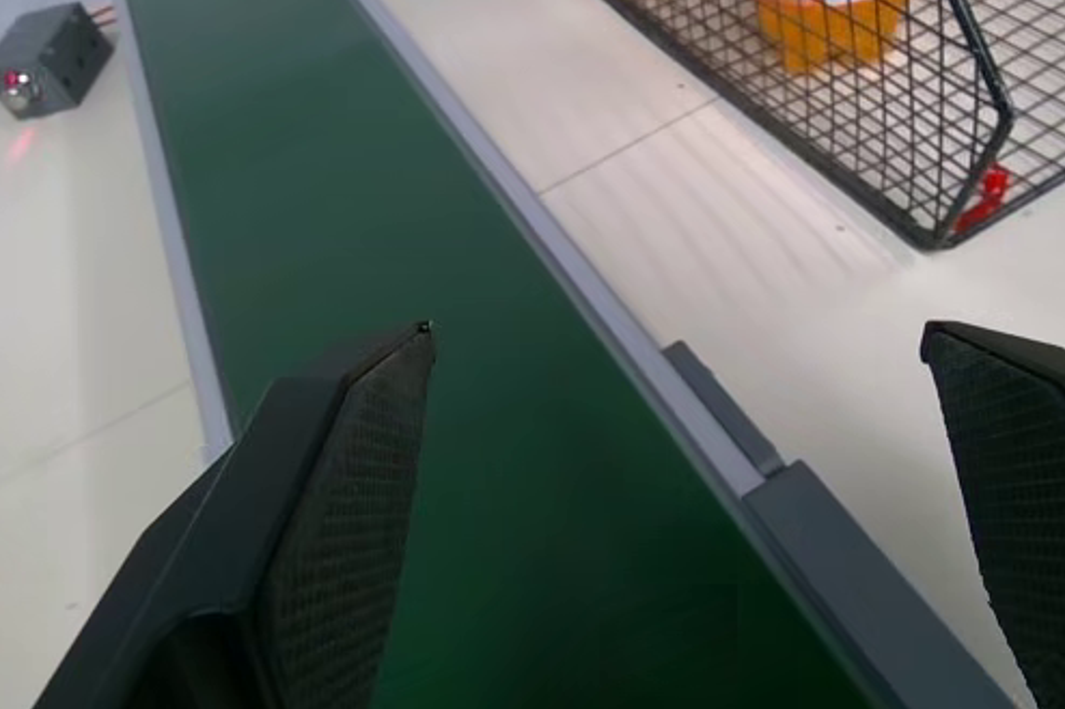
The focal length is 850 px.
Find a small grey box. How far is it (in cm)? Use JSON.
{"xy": [42, 59], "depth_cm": 49.3}
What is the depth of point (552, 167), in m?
0.341
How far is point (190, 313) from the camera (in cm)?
20.1
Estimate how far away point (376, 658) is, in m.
0.079
